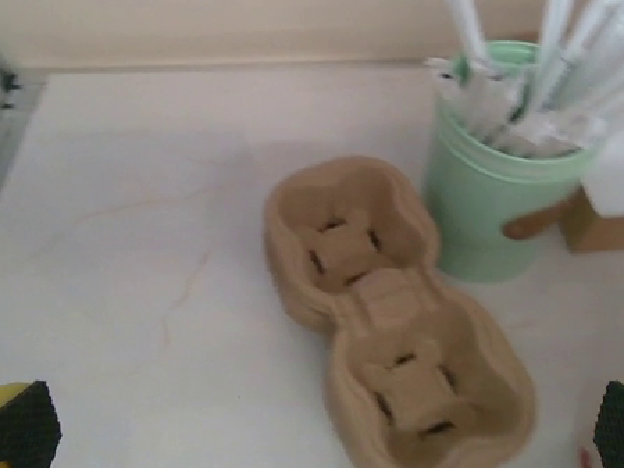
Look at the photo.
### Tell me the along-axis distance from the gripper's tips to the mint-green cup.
9.7 inches

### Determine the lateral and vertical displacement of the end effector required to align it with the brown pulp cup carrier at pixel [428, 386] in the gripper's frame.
right by 2.7 inches; down by 7.0 inches

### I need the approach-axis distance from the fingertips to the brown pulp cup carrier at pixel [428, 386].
7.5 inches

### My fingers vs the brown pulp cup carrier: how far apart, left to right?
right by 2.7 inches

